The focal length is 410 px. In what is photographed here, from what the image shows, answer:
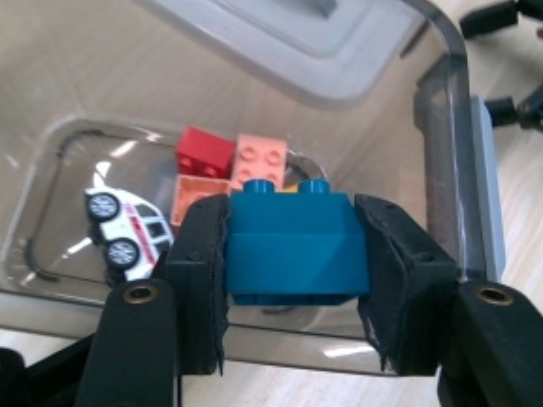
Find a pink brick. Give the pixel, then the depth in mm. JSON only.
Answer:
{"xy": [263, 159], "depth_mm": 262}

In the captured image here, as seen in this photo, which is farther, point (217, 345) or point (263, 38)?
point (263, 38)

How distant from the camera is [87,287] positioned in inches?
9.39

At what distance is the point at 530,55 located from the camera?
0.365 metres

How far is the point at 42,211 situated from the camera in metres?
0.251

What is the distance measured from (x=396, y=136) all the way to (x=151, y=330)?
0.176 m

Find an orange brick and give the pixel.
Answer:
(193, 196)

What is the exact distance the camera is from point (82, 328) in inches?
4.51

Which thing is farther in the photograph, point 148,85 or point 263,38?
point 263,38

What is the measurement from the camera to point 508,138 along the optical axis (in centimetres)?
33.0

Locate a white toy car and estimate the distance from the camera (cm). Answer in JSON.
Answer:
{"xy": [125, 230], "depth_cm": 21.0}

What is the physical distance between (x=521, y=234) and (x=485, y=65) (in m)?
0.149

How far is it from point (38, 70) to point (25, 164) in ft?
0.204

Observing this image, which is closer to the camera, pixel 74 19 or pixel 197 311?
pixel 197 311

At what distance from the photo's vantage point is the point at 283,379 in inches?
9.41

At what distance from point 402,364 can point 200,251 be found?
46 millimetres

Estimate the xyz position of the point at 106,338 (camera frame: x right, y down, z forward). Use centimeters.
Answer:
(-2.5, 2.0, 6.0)

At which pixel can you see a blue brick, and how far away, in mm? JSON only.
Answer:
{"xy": [289, 245], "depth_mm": 97}

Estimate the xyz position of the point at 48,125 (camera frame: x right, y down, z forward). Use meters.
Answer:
(-0.151, -0.053, 0.270)

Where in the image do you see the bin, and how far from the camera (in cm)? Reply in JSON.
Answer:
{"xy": [440, 125], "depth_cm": 17.5}

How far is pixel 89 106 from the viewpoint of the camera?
0.925 ft

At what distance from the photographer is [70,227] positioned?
0.250m

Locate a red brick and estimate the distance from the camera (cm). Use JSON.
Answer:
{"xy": [200, 153], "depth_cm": 24.4}
